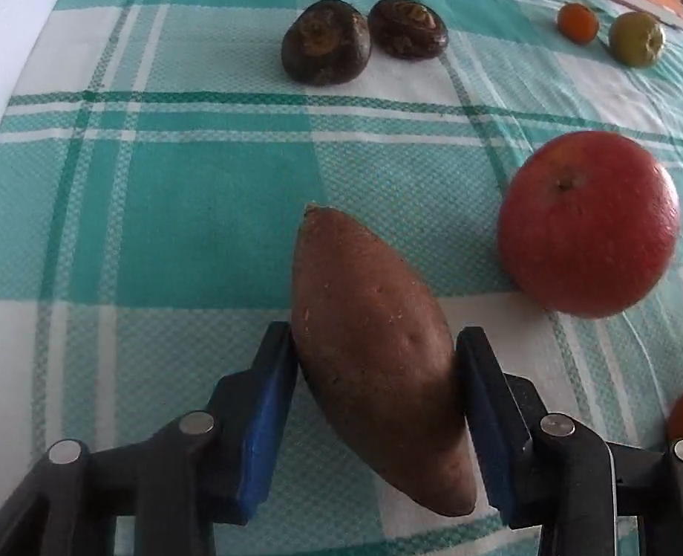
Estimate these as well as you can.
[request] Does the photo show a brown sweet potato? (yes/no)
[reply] Yes.
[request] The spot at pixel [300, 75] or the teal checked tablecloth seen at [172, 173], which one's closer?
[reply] Looks like the teal checked tablecloth seen at [172, 173].
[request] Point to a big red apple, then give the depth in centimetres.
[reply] [589, 223], 12.3 cm
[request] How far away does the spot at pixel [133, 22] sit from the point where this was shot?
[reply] Depth: 19.5 cm.
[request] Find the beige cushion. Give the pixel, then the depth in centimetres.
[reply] There isn't a beige cushion in this view.
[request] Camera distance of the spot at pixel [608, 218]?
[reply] 12.1 cm from the camera.
